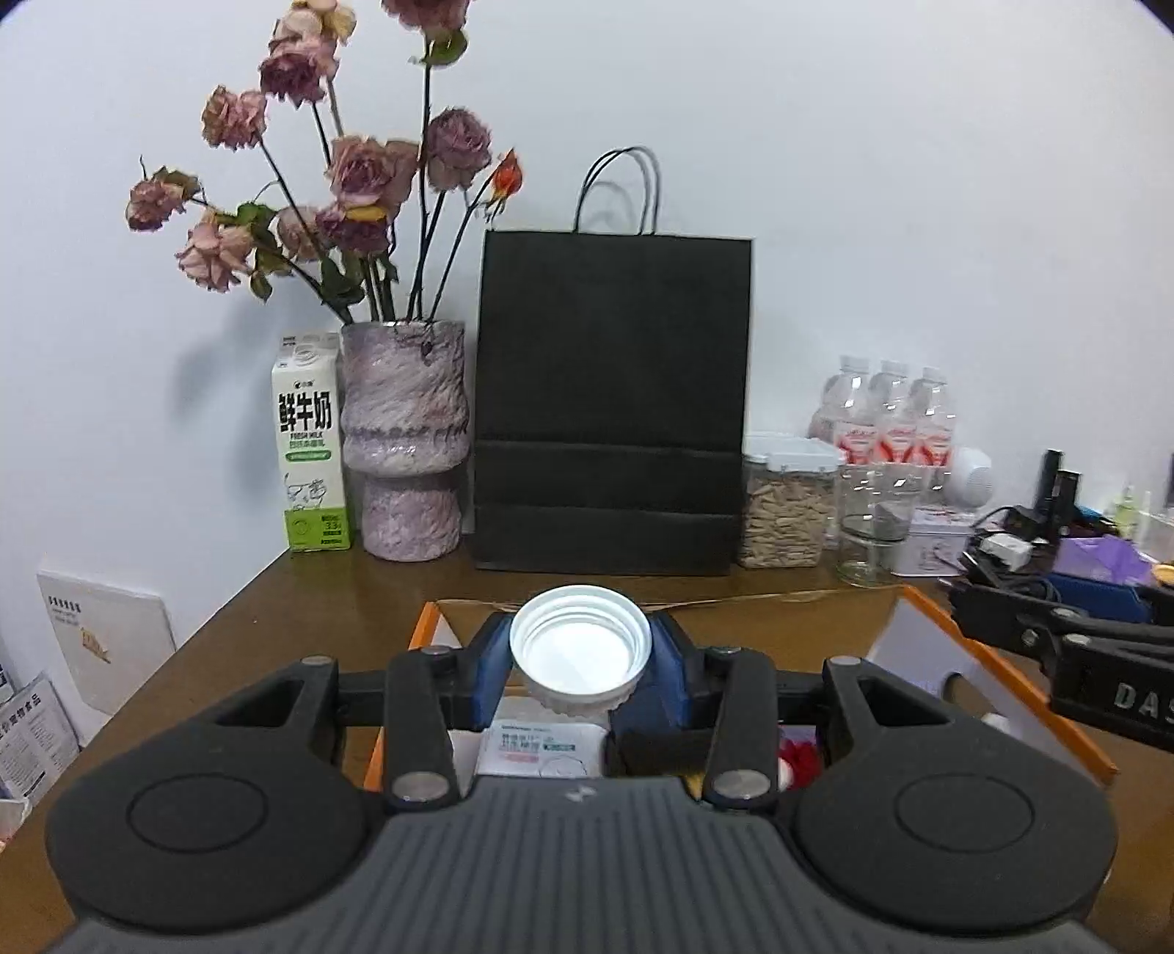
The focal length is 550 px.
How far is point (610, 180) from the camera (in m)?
0.548
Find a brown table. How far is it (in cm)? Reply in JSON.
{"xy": [294, 609], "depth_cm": 43.8}
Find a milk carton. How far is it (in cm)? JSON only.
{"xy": [312, 455], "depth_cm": 53.5}
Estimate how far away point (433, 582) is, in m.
0.514
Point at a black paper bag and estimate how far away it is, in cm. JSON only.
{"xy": [610, 403], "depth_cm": 51.1}
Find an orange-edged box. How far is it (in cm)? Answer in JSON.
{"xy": [994, 679], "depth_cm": 24.4}
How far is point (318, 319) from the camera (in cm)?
59.1
